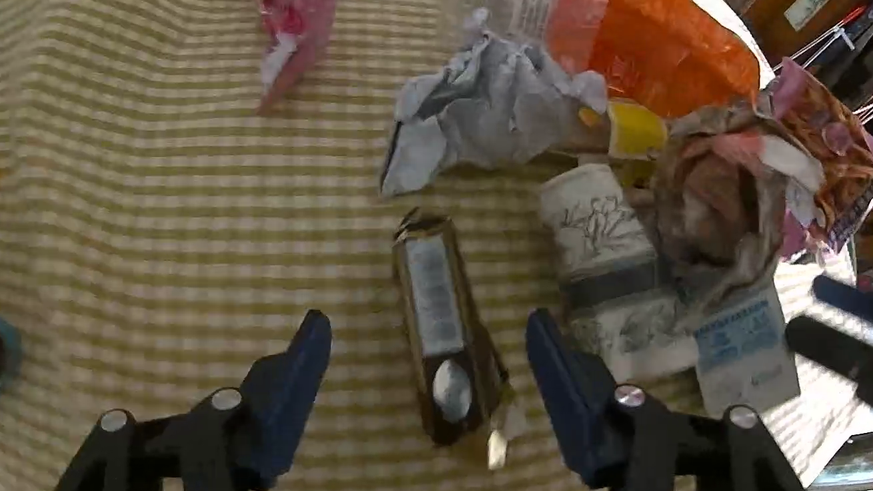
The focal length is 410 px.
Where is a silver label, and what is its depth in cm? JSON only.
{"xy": [442, 328], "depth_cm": 11.8}
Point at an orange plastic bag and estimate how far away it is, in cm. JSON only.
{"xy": [652, 22], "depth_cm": 13.8}
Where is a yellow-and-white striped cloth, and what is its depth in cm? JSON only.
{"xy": [132, 129], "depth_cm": 15.9}
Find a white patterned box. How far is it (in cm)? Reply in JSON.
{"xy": [605, 235], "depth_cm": 13.9}
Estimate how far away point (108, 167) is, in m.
0.147
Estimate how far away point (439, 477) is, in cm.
13.5
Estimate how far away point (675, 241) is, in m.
0.127
